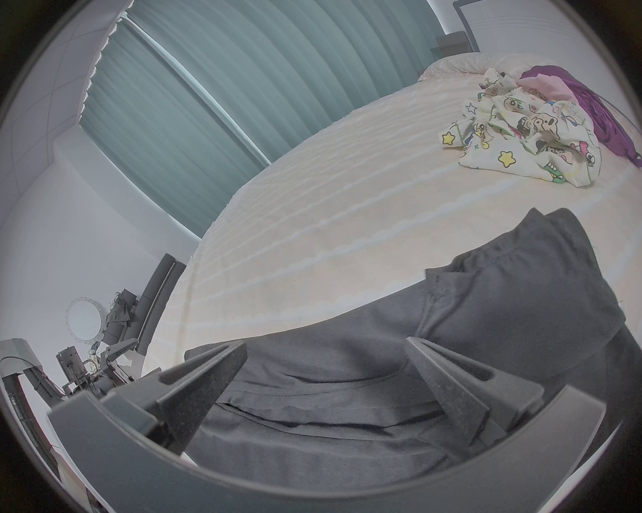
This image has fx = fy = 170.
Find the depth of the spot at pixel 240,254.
435 millimetres
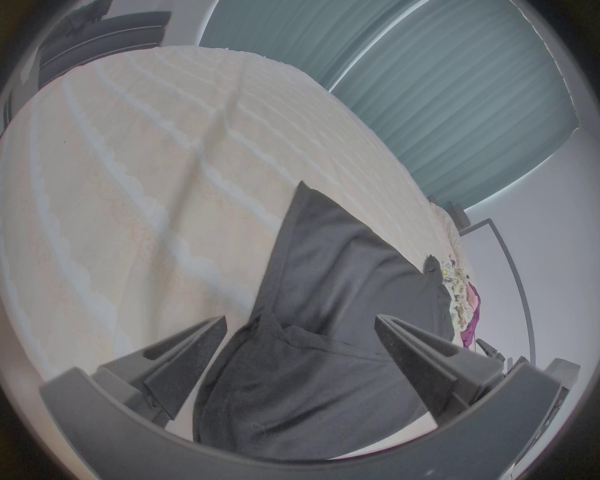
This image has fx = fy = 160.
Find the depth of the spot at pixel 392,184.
528 millimetres
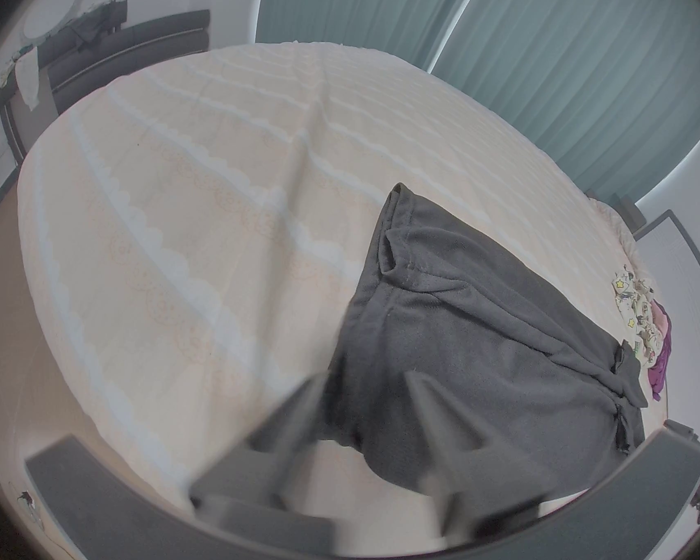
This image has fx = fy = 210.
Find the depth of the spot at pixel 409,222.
162 millimetres
